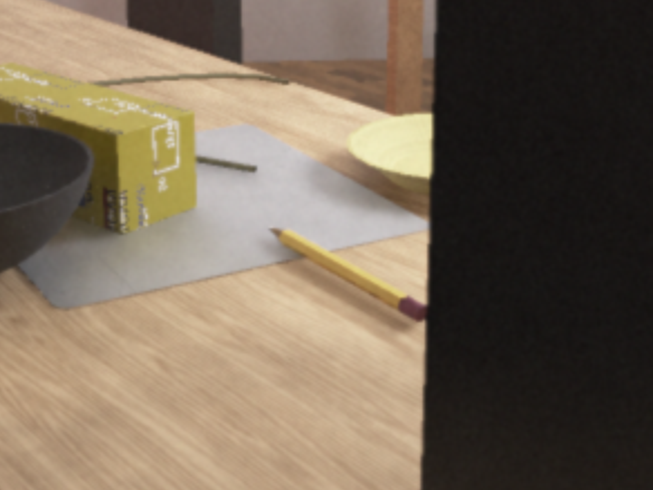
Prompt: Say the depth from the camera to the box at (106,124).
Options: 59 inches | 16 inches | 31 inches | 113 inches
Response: 31 inches

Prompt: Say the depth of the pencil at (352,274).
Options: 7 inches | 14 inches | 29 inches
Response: 29 inches

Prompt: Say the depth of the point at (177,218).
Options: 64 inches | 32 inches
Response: 32 inches

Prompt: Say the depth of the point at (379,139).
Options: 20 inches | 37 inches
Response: 37 inches

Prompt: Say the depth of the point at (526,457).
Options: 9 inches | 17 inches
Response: 17 inches

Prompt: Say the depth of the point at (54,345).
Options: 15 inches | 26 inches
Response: 26 inches

